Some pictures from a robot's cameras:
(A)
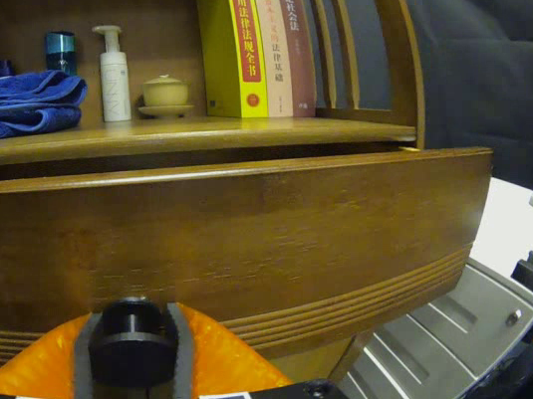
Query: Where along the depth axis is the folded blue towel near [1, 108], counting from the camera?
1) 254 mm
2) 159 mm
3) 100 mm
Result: 1
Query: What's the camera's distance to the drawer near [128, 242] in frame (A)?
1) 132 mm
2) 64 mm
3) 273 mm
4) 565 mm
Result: 1
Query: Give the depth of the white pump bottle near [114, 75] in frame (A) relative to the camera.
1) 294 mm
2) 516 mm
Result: 2
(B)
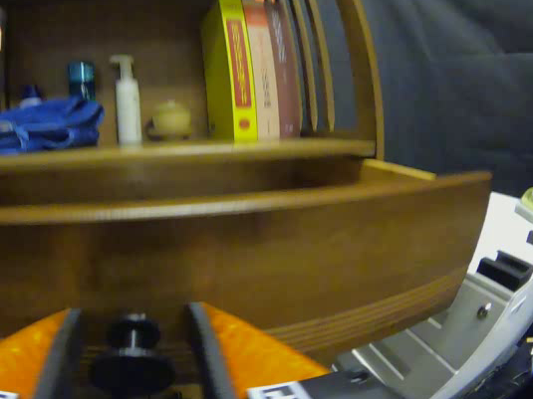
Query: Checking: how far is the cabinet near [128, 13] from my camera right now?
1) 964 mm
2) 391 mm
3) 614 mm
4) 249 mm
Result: 3
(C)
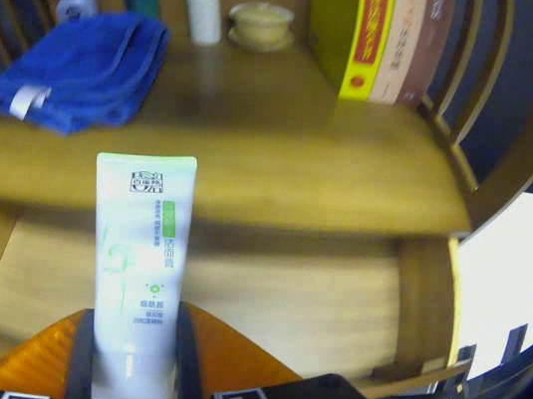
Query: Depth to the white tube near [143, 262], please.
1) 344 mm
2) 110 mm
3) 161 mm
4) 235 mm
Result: 2
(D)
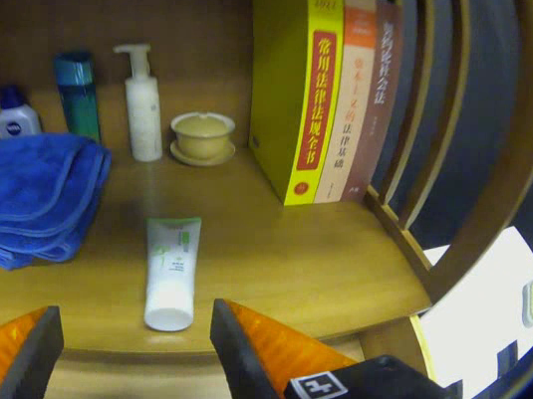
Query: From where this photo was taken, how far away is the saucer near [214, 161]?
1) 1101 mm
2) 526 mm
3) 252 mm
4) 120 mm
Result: 2
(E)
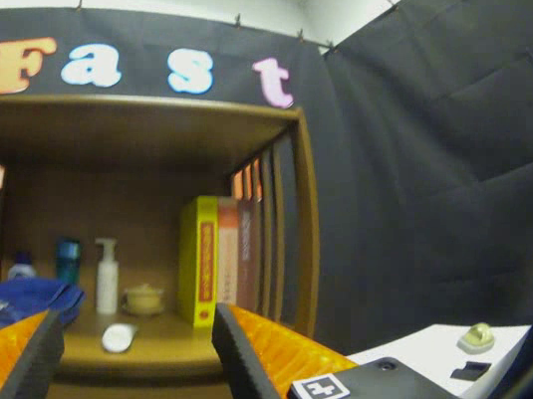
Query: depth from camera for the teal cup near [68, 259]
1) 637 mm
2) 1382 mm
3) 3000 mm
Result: 1
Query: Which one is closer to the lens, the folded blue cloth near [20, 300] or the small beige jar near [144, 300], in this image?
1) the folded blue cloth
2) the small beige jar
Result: 1
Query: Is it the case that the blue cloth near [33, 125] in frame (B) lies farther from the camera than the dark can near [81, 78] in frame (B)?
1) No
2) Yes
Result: 1
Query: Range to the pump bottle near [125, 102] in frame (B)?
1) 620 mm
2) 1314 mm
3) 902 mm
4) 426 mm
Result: 1
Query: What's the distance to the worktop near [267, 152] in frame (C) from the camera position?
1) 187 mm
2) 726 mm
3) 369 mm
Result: 3
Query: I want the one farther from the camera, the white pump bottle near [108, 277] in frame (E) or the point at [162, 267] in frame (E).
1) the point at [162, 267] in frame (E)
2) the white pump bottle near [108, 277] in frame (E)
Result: 1
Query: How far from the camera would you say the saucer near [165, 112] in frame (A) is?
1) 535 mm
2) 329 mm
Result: 1
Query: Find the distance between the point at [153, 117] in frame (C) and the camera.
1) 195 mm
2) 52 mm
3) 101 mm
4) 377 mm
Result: 4
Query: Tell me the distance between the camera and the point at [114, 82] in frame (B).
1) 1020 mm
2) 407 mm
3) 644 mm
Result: 3
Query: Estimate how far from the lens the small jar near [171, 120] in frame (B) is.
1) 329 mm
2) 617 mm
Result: 2
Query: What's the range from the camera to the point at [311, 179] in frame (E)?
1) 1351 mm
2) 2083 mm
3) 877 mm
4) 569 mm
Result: 4
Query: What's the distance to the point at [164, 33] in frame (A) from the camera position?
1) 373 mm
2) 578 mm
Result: 2
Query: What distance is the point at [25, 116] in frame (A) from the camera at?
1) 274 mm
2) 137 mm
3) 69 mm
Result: 1
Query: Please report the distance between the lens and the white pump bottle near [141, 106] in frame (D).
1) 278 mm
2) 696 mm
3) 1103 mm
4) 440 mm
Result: 4
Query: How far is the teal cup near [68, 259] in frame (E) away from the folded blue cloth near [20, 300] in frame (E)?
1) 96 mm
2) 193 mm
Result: 2
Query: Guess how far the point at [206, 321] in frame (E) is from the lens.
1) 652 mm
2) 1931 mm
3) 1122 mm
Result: 1
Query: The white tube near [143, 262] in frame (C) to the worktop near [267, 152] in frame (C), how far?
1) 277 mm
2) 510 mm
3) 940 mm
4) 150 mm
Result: 1
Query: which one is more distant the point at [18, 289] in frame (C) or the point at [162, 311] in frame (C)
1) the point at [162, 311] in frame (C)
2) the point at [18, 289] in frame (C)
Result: 2
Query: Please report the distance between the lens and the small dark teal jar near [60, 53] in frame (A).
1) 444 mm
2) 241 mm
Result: 1
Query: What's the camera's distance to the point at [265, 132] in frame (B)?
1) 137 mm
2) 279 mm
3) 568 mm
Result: 3
